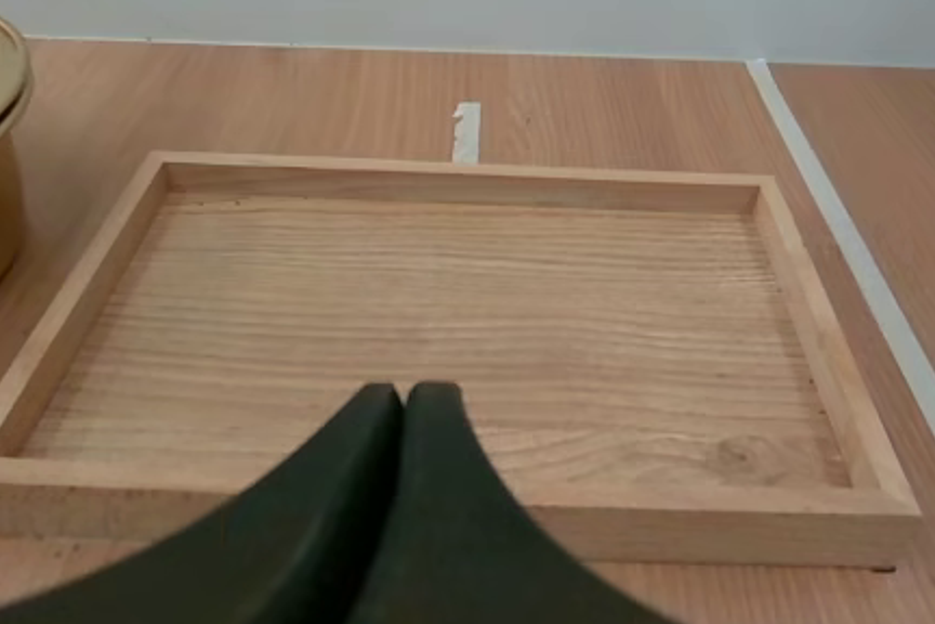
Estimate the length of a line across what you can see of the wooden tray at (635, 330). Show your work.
Physical size ≈ 26.0 cm
Edges: (28, 341), (858, 374)
Size in the image = √((858 − 28)² + (374 − 341)²) = 831 px
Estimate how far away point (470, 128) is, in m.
0.42
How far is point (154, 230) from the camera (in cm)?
32.9
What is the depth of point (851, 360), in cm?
26.6
